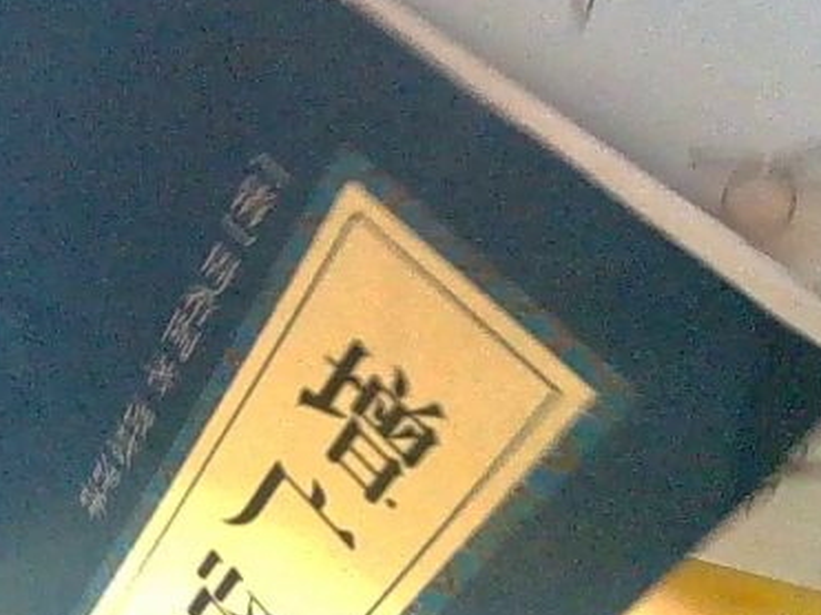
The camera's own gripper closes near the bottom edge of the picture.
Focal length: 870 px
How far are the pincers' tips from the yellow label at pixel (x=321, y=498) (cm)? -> It's 1.2 cm.
